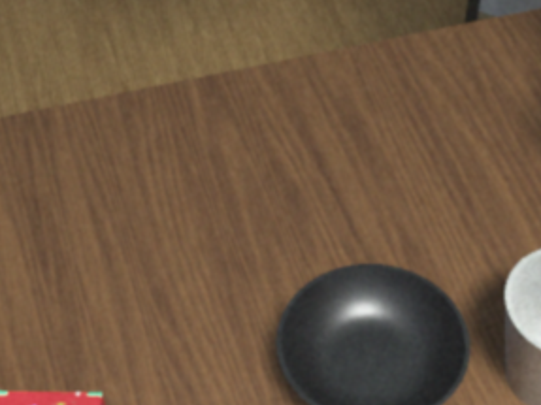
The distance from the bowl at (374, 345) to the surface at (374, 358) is 1.0 centimeters.
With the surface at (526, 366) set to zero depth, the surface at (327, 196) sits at 14.8 centimeters.
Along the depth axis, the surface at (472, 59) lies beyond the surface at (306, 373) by 19.3 centimeters.
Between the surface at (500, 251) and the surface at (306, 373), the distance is 16.6 centimeters.
